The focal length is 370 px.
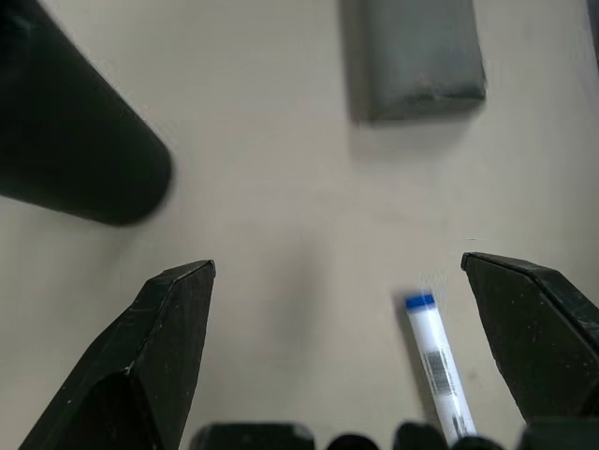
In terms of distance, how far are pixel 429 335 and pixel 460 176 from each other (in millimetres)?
84

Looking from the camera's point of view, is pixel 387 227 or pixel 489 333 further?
pixel 387 227

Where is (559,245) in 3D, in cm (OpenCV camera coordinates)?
(12.8, 0.9, 18.6)

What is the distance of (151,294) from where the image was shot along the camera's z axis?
72 millimetres

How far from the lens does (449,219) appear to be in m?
0.193

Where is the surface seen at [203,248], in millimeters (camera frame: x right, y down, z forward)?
(-56, 12, 204)

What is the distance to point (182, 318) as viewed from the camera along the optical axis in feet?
0.251

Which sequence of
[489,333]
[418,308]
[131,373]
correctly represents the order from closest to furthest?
[131,373] < [489,333] < [418,308]

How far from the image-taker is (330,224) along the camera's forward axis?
20.1 centimetres

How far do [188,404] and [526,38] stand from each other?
0.245 meters

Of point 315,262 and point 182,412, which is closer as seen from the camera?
point 182,412

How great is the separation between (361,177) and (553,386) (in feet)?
0.482

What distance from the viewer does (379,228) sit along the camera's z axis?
0.648 feet

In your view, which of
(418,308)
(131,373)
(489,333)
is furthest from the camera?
(418,308)

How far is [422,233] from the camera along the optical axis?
19.4 centimetres

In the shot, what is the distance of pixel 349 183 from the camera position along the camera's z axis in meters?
0.203

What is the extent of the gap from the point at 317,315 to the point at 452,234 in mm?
82

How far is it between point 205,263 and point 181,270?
1.0 centimetres

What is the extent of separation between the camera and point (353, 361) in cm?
18.7

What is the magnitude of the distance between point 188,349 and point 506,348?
0.232 feet

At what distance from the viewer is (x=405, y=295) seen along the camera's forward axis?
191 mm

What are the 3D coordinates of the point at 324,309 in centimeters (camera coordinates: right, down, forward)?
(1.0, 4.3, 19.3)

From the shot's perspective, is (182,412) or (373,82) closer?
(182,412)
